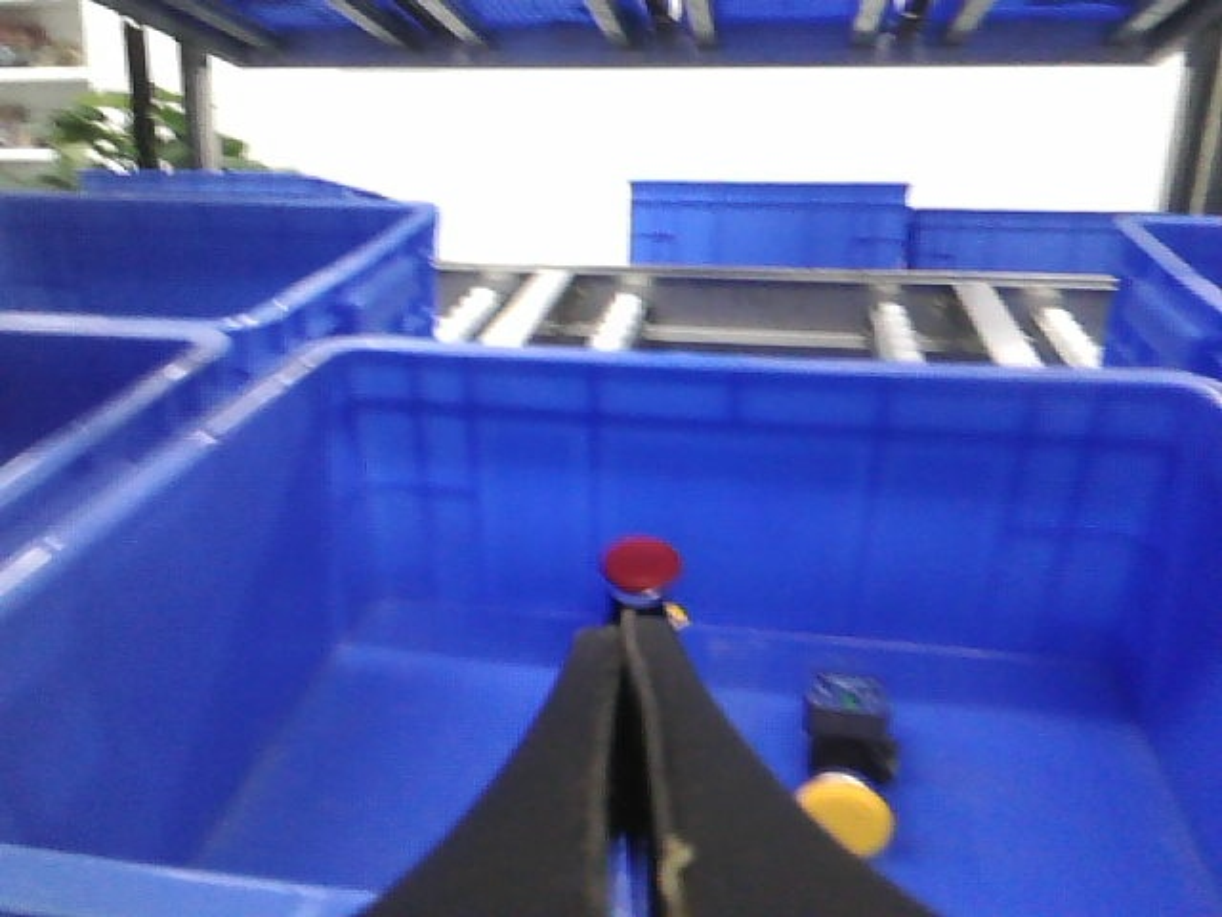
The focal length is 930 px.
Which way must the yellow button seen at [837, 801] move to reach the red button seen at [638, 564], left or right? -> Left.
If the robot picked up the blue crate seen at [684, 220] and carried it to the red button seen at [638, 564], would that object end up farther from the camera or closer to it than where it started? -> Closer.
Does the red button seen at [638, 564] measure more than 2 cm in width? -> Yes.
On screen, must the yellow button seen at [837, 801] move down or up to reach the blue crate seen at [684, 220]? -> Up.
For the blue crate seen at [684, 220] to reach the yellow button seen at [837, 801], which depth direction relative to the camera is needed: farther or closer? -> Closer.
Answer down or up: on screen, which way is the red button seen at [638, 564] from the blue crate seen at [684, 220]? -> Down.
